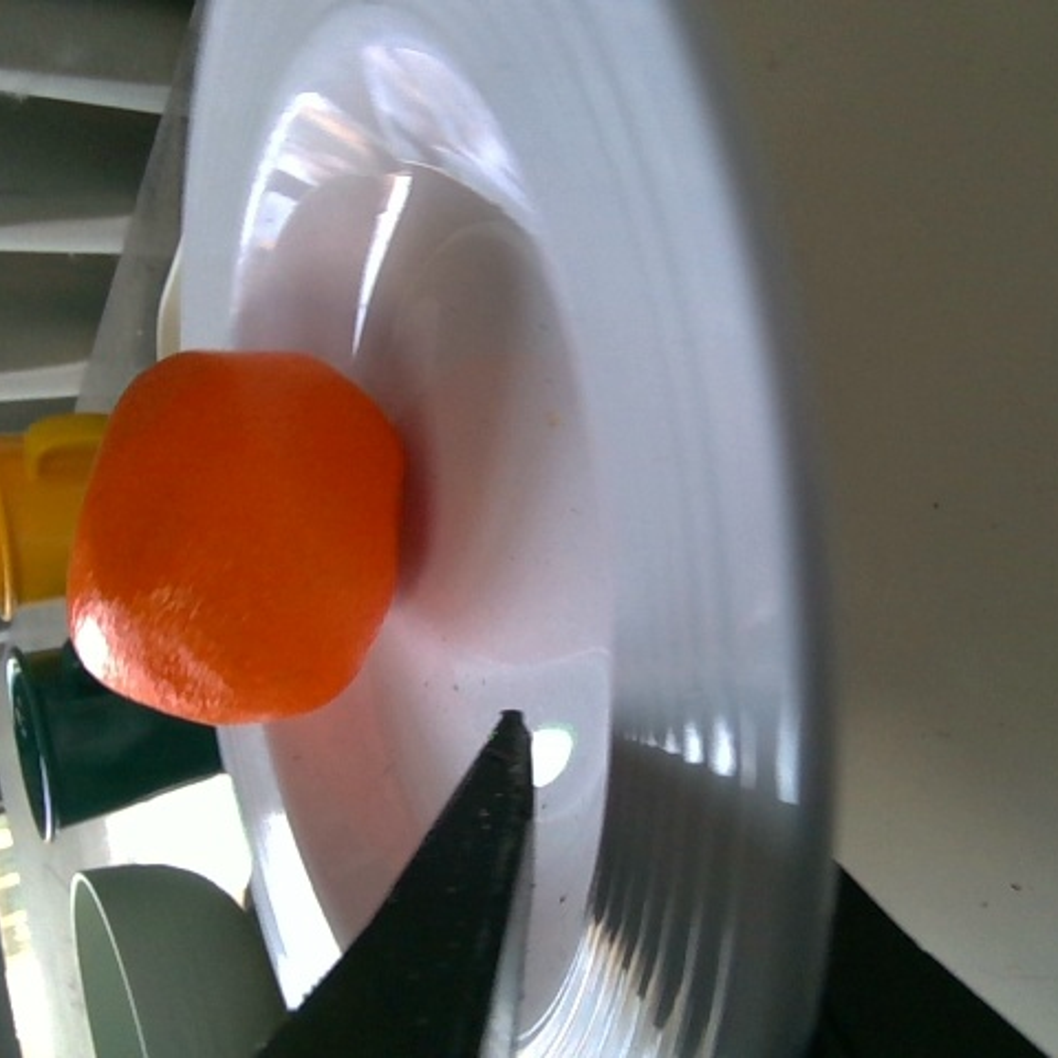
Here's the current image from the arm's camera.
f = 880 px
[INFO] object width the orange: 0.052 meters
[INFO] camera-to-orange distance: 0.138 meters
